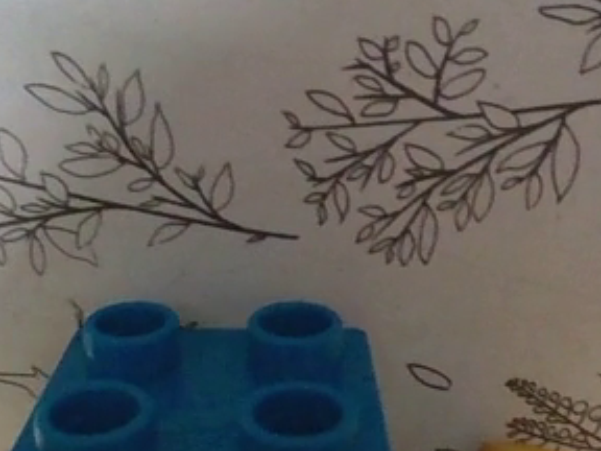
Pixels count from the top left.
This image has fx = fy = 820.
Q: Please tell me the depth of pixel (583, 40) as seen from the camera.
a) 8cm b) 14cm
A: a
Q: In this picture, how far from the camera is pixel (299, 297)?
a) 9cm b) 6cm c) 4cm d) 13cm
A: a
Q: distance from pixel (140, 138) to pixel (581, 247)?
a) 9cm b) 5cm
A: b
Q: what depth is pixel (140, 138) at
a) 39cm b) 8cm c) 4cm d) 18cm
A: b
Q: what is distance between pixel (299, 297) and pixel (583, 40)
In cm, please. Round it.
A: 4cm
